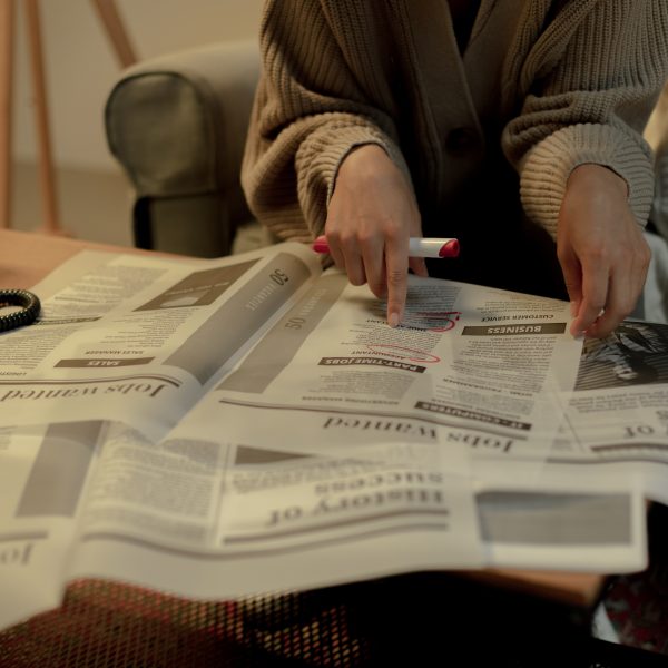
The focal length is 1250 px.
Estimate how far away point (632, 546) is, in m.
0.863
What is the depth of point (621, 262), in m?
1.124
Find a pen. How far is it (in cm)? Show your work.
Pixel: (413, 246)
Edge pixels: (313, 245), (458, 247)
Span in the image = √((458 − 313)² + (247 − 245)²) = 145 px
Actual span ≈ 13.7 cm
Depth = focal length × actual span ÷ span in the image = 1250 × 13.7 ÷ 145 = 118.1 cm
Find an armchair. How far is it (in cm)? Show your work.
Pixel: (187, 147)
Edge pixels: (185, 51), (189, 254)
Span in the image = √((189 − 185)² + (254 − 51)²) = 203 px
Actual span ≈ 29.0 cm
Depth = focal length × actual span ÷ span in the image = 1250 × 29.0 ÷ 203 = 178.6 cm
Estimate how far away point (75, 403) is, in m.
1.028
